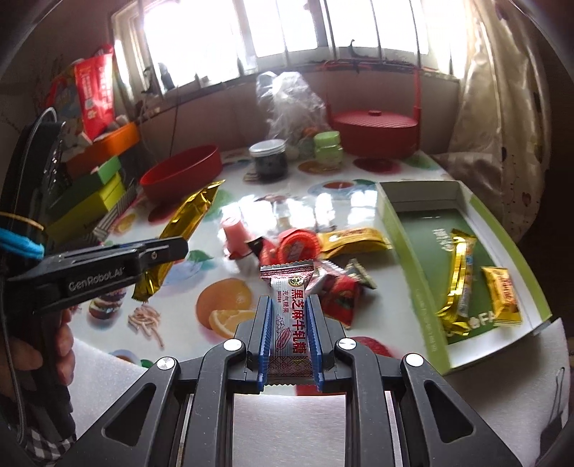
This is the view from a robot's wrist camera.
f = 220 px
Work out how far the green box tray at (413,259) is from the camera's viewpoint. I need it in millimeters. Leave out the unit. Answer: 176
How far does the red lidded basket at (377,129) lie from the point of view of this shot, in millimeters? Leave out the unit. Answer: 379
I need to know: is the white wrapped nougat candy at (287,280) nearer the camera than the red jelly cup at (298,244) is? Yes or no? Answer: Yes
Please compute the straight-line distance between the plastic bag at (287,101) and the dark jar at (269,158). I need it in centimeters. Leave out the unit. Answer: 15.5
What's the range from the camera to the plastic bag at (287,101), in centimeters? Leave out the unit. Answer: 41.0
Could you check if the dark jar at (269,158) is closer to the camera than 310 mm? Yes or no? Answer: No
